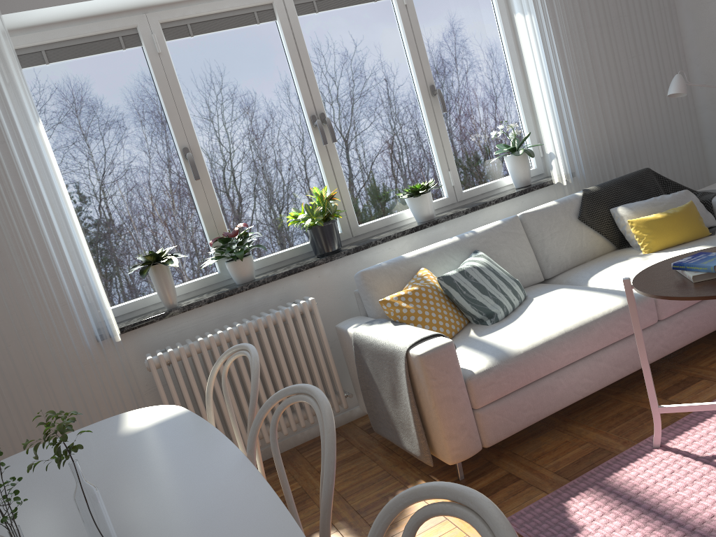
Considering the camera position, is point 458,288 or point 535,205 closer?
point 458,288

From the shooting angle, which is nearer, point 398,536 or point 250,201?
point 398,536

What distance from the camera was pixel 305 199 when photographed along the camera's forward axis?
3.64 metres

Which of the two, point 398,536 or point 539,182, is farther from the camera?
point 539,182

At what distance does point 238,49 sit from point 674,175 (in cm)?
302

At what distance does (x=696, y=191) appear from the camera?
3869 millimetres

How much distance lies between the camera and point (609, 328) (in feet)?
8.98

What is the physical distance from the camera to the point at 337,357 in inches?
137

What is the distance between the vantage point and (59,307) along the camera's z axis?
2862mm

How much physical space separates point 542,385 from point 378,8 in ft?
8.08

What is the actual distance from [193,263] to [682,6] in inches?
147

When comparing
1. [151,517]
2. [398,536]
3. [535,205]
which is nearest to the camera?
[151,517]

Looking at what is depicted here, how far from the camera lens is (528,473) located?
2.47 meters

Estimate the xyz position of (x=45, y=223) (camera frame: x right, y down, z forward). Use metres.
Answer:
(-1.42, -0.25, 2.82)

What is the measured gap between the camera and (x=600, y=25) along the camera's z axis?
397cm

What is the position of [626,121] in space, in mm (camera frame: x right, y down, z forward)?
(1775, -1043, 4093)

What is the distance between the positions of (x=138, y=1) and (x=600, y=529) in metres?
3.10

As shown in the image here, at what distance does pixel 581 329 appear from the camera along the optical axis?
269 centimetres

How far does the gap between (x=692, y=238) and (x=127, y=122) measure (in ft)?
10.1

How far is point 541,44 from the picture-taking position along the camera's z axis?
12.5ft

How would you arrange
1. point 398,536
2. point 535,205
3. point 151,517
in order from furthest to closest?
point 535,205
point 398,536
point 151,517

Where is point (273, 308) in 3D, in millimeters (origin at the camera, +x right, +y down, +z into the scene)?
(-453, 158, 3331)

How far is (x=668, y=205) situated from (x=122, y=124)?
10.0 ft
